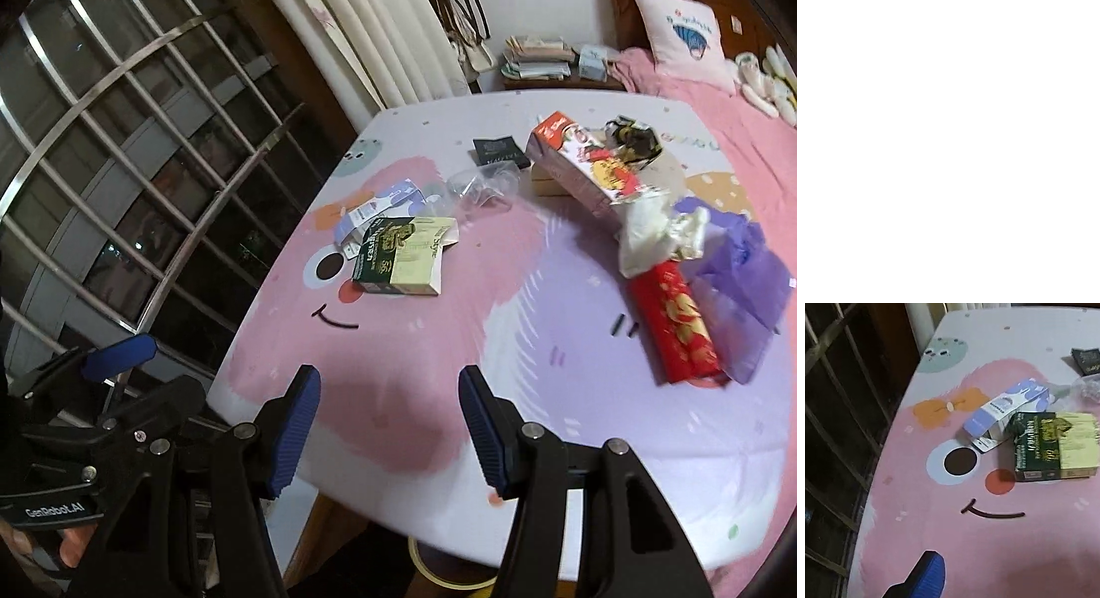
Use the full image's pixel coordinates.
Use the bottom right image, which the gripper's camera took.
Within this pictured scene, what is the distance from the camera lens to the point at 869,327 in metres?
0.814

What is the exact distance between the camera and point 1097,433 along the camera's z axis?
29.8 centimetres

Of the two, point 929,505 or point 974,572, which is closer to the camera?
point 974,572

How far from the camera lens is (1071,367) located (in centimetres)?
45.4

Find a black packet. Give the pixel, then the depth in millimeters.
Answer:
(1092, 361), 442 millimeters

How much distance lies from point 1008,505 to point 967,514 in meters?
0.047

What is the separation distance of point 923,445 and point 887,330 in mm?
589

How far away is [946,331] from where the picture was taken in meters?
0.618

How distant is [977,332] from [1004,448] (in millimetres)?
331

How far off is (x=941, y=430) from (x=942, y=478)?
0.083 metres

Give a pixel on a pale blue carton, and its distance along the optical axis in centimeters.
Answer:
(1002, 408), 37.5 centimeters

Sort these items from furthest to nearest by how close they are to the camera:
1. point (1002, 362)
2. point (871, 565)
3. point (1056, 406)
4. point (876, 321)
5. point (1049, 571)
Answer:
point (876, 321), point (1002, 362), point (1056, 406), point (871, 565), point (1049, 571)

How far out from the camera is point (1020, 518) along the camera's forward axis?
307mm

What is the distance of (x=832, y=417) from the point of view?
69.2 centimetres

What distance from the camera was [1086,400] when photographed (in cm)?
39.5

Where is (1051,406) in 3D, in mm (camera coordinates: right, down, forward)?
(139, -64, 399)

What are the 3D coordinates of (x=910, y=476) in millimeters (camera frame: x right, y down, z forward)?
(-55, 33, 381)

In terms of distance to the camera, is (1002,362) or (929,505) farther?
(1002,362)

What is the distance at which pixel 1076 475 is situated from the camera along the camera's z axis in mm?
310
